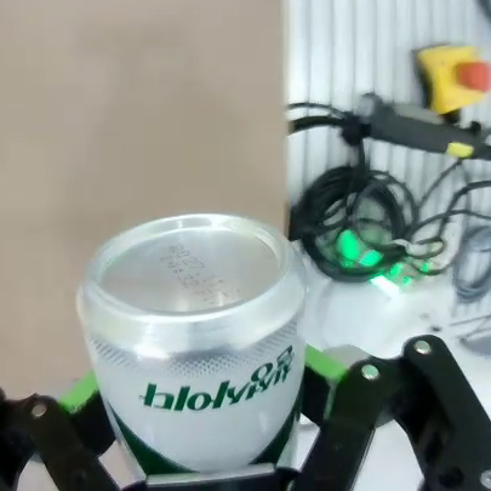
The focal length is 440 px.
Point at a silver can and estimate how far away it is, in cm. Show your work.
Position in the image: (193, 298)
Edges: (89, 350), (299, 337)
Span in pixels = √((299 - 89)² + (350 - 337)²) = 210 px
Real span ≈ 4.8 cm
Depth = focal length · real span / span in pixels = 440 · 4.8 / 210 = 10.1 cm
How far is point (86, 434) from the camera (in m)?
0.104
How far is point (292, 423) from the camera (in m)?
0.105
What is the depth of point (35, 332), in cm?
38.8
